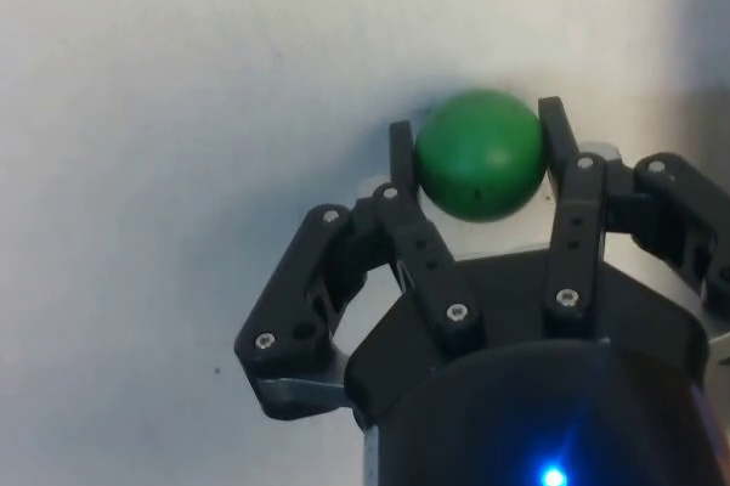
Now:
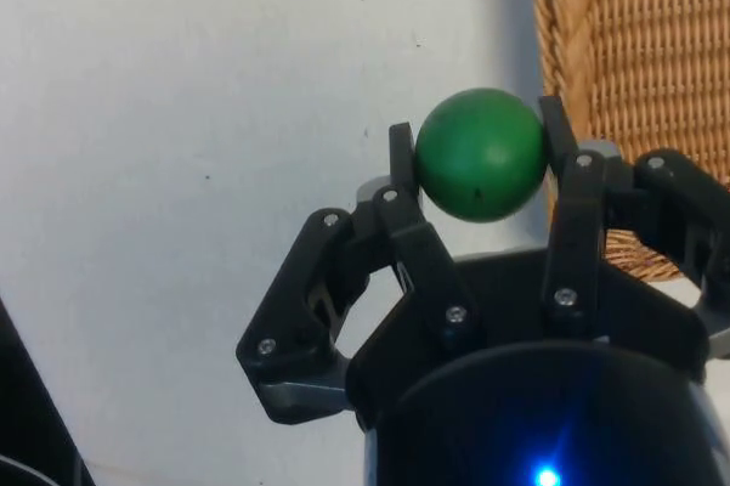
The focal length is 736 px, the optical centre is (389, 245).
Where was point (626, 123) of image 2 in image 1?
out of view
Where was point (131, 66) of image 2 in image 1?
[98, 236]
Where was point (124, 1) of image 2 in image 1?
[85, 147]
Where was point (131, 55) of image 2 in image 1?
[98, 221]
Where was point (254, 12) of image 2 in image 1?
[299, 159]
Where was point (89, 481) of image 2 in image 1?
out of view
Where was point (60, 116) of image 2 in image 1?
out of view
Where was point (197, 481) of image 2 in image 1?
out of view
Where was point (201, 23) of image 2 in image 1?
[212, 176]
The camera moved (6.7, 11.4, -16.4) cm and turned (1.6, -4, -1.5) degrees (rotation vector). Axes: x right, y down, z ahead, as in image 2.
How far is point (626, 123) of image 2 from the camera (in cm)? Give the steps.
Same point in image 1: out of view, so can't triangulate
Depth by eye ≈ 46.5 cm
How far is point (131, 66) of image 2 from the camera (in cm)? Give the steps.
Same point in image 1: (98, 236)
Lens distortion: small
Without the rotation = (98, 236) rotated by (-1.6, 4, 1.5) degrees = (156, 250)
Parallax in y = 250 − 66 = 184 px
Pixels from centre = 250 − 245 = 5 px
Depth = (focal length × move down − pixels from centre × move ahead) ÷ parallax = (736 × 11.4 − 5 × (-16.4)) ÷ 184 = (8390.4 − (-82)) ÷ 184 = 8472.4 ÷ 184 = 46.0 cm
